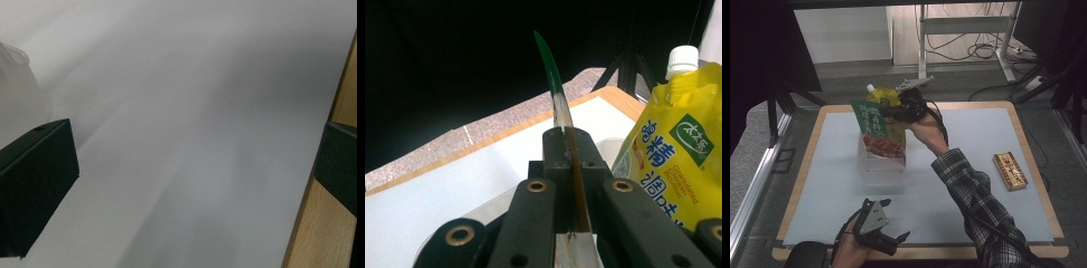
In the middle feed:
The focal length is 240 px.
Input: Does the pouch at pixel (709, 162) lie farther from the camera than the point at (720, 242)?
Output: Yes
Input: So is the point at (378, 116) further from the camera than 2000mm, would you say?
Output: No
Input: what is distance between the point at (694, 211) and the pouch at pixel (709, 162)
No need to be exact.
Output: Approx. 32mm
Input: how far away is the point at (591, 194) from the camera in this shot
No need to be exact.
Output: Approx. 79mm
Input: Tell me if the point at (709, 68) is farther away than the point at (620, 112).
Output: No
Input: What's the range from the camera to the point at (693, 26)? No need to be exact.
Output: Approx. 1025mm
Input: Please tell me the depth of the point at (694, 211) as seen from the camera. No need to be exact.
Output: Approx. 150mm
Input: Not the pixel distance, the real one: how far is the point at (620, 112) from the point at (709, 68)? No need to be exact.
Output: Approx. 296mm
